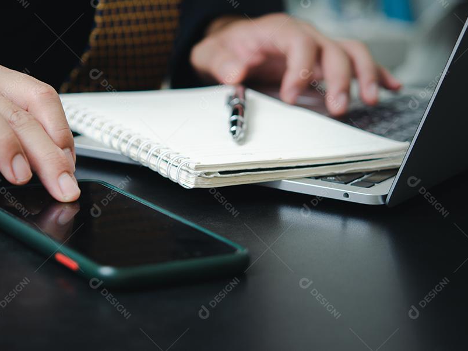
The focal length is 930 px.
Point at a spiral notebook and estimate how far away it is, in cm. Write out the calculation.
Location: (211, 146)
Endpoints: (67, 118), (402, 155)
Span in pixels = sqrt((402 - 67)**2 + (155 - 118)**2) = 337 px
Actual span ~ 22.4 cm
Distance = focal length * actual span / span in pixels = 930 * 22.4 / 337 = 61.8 cm
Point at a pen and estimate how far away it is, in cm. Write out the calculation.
Location: (237, 113)
Endpoints: (236, 141), (237, 84)
Span in pixels = sqrt((237 - 236)**2 + (141 - 84)**2) = 57 px
Actual span ~ 3.9 cm
Distance = focal length * actual span / span in pixels = 930 * 3.9 / 57 = 63.6 cm
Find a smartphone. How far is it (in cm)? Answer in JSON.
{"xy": [111, 234], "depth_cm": 47.6}
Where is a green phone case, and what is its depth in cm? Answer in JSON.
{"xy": [123, 271], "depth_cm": 44.3}
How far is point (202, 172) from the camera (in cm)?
54.8
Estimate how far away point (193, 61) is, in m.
0.962
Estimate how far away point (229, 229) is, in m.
0.520
